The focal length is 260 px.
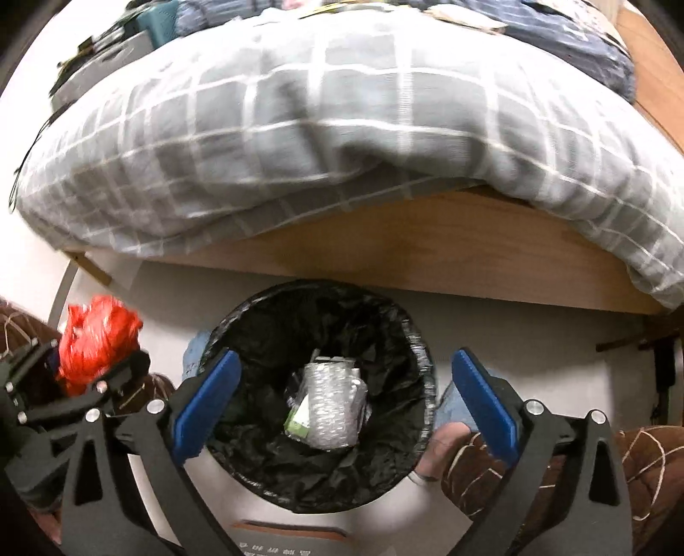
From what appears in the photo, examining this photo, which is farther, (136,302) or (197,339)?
(136,302)

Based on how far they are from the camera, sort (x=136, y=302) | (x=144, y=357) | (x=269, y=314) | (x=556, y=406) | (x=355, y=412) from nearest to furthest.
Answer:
(x=144, y=357), (x=269, y=314), (x=355, y=412), (x=556, y=406), (x=136, y=302)

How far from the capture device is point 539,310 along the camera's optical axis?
1.785 feet

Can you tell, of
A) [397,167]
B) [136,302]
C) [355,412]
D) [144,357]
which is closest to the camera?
[144,357]

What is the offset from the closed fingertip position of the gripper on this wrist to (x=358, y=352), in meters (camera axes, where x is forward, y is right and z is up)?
(0.271, 0.015, -0.078)

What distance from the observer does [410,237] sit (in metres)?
0.231

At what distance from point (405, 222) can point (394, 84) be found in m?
0.121

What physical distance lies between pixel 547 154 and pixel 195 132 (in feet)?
0.739

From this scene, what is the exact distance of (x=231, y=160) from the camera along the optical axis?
148 mm

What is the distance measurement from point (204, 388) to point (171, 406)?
1.5 centimetres

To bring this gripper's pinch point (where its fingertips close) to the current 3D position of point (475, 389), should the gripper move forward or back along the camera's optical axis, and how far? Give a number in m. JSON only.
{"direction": "back", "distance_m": 0.043}

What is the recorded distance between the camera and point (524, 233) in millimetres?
194

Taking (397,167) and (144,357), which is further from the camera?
(397,167)

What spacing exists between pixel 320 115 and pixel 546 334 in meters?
0.688

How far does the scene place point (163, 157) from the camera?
14.8 centimetres

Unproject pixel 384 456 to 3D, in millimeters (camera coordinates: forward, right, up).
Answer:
(266, 43, -216)

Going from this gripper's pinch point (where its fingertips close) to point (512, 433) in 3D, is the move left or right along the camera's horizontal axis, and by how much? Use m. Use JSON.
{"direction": "right", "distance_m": 0.047}

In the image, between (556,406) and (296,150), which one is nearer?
(296,150)

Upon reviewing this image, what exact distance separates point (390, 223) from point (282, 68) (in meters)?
0.149

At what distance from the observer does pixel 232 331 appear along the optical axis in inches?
12.02

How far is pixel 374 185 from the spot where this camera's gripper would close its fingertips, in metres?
0.117

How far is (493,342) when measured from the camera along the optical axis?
518 millimetres

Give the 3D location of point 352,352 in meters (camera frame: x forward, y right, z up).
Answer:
(0.413, 0.007, -0.118)

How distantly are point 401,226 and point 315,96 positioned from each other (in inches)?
5.24

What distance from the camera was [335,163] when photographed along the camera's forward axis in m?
0.139

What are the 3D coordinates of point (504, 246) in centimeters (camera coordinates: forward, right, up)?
(21.6, 14.7, 3.1)

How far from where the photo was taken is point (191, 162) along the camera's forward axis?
15.0 cm
